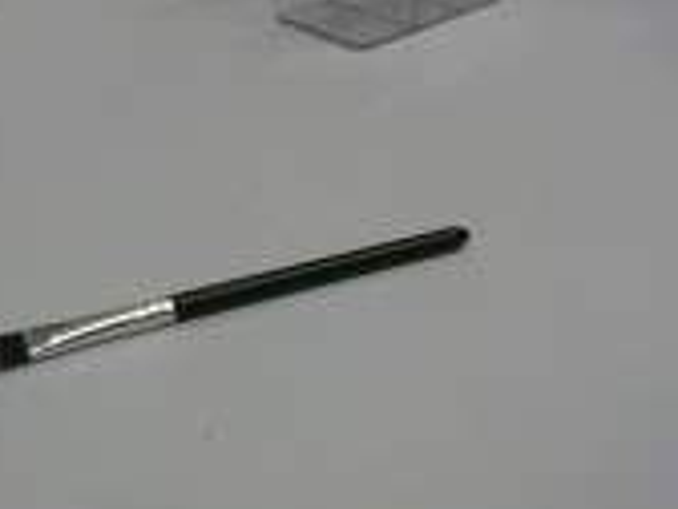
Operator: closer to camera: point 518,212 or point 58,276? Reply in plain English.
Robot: Point 58,276 is nearer the lens.
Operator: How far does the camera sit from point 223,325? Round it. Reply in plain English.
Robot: About 0.25 m from the camera.
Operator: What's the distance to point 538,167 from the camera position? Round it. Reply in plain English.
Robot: Its depth is about 0.34 m.
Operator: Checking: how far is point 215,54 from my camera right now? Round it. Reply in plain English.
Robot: 0.42 m or so.
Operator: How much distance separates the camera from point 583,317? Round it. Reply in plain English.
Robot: It's 0.26 m away.
